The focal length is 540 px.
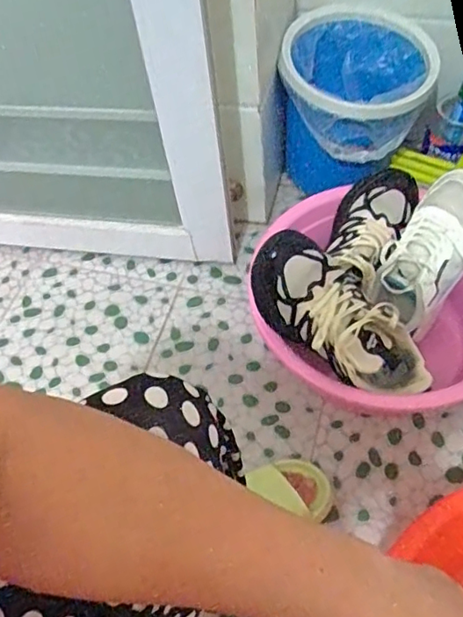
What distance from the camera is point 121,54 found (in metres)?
0.716

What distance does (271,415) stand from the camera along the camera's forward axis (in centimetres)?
87.0

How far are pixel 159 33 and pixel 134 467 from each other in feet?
1.963

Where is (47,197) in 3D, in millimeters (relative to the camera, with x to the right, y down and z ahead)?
(-337, -204, 988)

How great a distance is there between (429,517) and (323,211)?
1.635ft

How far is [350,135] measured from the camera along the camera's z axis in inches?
36.59

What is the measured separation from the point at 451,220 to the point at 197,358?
18.10 inches

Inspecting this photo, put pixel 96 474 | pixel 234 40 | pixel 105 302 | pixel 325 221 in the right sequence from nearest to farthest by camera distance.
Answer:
pixel 96 474, pixel 234 40, pixel 325 221, pixel 105 302

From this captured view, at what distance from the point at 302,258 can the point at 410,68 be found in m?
0.526

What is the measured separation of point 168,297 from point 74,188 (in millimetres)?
258

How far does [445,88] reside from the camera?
0.994 meters

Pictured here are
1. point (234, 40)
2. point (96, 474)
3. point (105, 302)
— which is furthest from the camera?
point (105, 302)

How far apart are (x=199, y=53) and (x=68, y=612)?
654 mm

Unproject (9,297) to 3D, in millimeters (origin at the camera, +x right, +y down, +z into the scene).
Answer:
(-429, -22, 1051)

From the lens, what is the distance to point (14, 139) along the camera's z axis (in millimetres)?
878

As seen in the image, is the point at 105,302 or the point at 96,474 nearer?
the point at 96,474

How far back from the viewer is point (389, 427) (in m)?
0.836

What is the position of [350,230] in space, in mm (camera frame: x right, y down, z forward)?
(184, -122, 844)

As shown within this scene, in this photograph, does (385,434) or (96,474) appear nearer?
(96,474)

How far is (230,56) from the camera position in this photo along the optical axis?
806mm

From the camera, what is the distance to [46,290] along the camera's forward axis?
41.41 inches

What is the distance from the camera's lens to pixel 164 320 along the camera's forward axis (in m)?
0.991

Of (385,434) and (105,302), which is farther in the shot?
(105,302)
